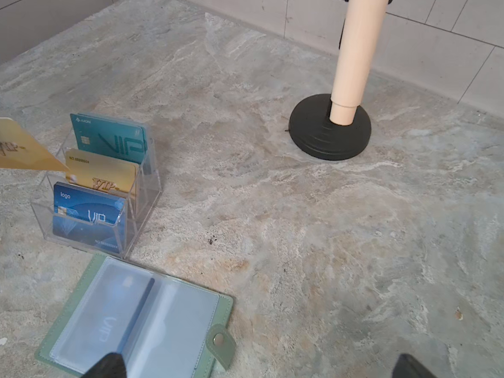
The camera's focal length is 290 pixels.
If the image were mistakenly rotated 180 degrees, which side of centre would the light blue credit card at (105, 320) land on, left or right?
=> Right
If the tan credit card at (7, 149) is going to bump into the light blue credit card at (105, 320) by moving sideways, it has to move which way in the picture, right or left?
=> Right
